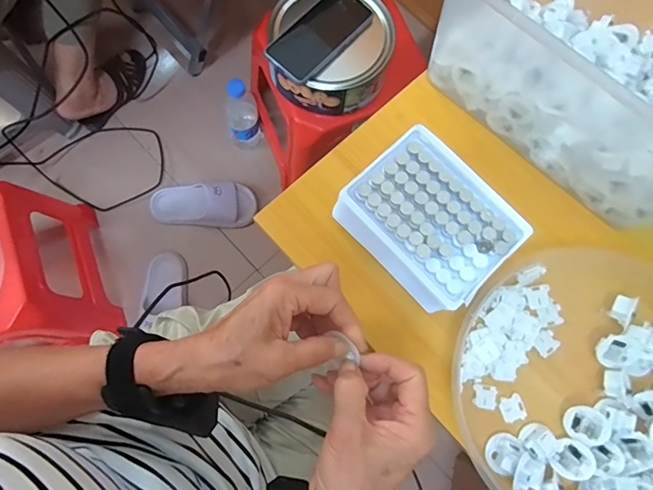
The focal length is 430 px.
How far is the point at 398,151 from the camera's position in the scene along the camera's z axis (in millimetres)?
365

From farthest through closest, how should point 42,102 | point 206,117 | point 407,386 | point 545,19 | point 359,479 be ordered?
point 206,117, point 42,102, point 545,19, point 407,386, point 359,479

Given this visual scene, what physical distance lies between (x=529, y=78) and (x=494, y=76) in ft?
0.093

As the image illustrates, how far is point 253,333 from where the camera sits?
0.267m

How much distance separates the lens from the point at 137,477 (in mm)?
285

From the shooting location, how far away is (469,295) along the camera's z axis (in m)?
0.345

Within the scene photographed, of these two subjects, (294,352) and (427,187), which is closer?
(294,352)

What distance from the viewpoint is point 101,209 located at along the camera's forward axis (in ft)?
2.929

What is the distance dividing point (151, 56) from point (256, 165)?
33.1 centimetres

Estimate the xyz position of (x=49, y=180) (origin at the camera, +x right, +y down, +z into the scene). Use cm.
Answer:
(-59.7, -13.9, 89.0)

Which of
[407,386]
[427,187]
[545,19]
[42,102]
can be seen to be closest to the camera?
[407,386]

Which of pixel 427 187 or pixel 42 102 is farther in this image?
pixel 42 102

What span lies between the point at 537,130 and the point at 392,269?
18.0 centimetres

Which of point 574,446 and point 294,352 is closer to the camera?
point 294,352

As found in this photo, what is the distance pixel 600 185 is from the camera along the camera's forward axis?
40.0cm

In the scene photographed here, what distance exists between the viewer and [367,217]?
36.0cm

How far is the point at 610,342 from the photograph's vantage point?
386mm

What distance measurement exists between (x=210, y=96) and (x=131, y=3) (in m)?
0.306

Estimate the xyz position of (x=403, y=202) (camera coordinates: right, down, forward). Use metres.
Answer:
(0.062, -0.035, 0.354)

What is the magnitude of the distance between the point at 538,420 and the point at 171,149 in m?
0.847

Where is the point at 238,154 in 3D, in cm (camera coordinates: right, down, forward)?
(-20.0, -20.2, 95.7)

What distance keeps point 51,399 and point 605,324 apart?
45.3 cm

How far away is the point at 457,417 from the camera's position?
36.2 cm
